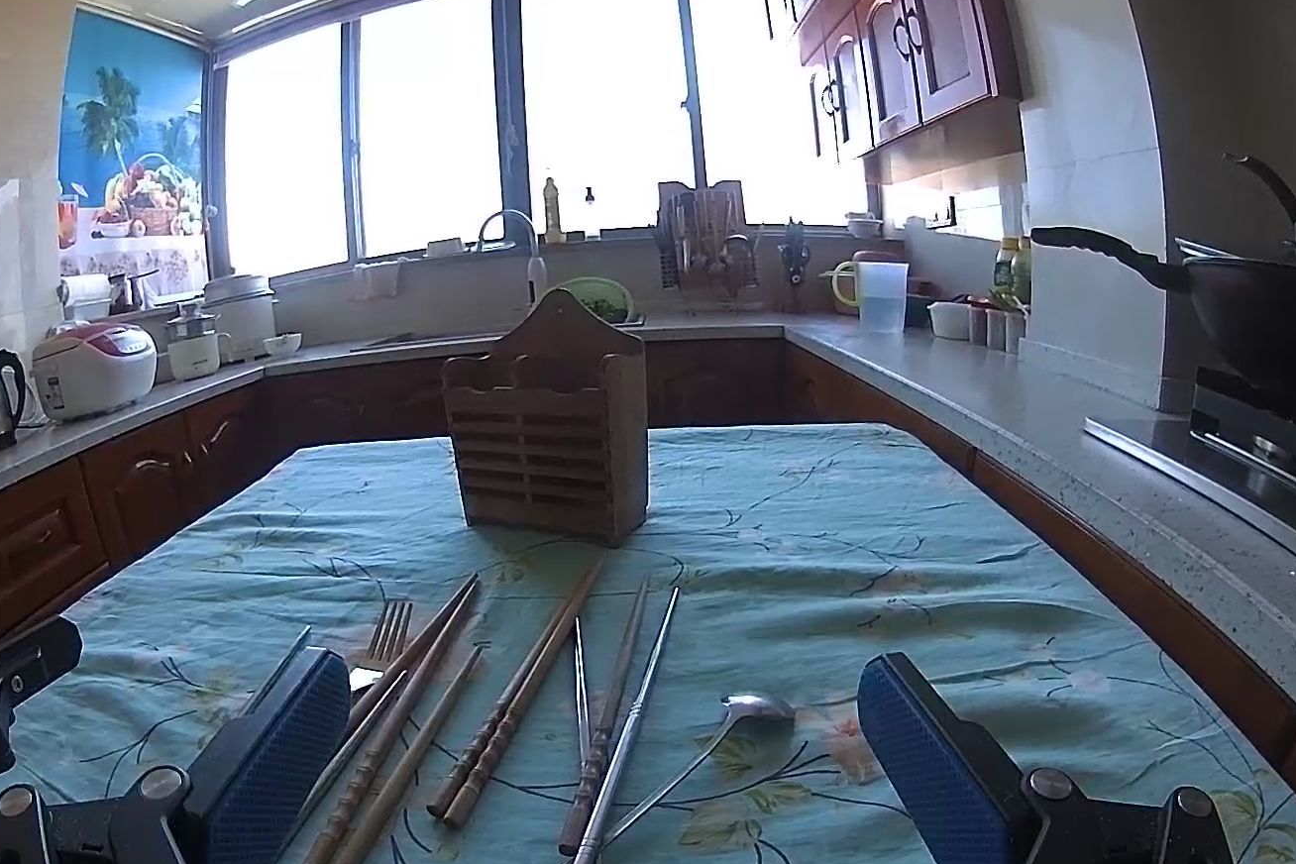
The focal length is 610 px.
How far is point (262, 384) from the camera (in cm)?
153.3
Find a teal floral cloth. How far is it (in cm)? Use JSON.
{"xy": [835, 590], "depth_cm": 35.5}
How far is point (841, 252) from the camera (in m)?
1.784
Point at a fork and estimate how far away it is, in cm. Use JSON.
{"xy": [384, 639], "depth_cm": 34.0}
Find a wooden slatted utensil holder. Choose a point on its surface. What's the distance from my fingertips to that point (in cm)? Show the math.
Where the fingertips would meet: pixel (604, 644), depth ≈ 12.9 cm
Wooden slatted utensil holder: pixel (548, 431), depth ≈ 44.1 cm
Ahead = object depth − fingertip depth = 44.1 − 12.9 = 31.2 cm
Right of the fingertips ≈ -3.8 cm
Down from the fingertips ≈ -6.9 cm
Distance = √(ahead² + right² + down²) = √(31.2² + (-3.8)² + (-6.9)²) = 32.2 cm
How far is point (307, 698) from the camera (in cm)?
8.6
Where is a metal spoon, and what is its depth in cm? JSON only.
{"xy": [637, 808], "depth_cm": 20.9}
